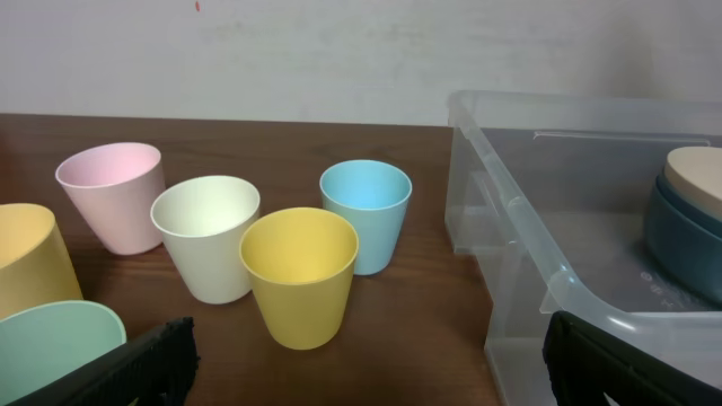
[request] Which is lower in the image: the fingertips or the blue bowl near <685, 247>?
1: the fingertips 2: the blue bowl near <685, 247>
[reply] 1
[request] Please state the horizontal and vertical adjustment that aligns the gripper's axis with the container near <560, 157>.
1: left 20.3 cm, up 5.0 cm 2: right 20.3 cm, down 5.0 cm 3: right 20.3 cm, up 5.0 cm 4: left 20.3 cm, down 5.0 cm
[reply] 2
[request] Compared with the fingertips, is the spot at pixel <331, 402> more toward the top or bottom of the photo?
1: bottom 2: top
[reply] 1
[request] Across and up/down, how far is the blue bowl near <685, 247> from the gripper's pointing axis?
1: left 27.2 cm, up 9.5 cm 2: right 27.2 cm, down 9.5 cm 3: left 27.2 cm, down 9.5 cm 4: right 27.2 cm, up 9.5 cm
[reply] 2
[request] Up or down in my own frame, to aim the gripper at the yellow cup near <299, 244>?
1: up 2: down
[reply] 2
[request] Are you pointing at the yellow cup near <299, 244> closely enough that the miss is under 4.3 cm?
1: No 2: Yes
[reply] 1
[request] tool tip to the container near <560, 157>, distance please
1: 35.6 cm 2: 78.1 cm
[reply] 1
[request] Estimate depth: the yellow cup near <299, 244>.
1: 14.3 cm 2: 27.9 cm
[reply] 2
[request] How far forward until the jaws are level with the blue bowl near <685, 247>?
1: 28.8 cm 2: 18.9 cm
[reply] 2
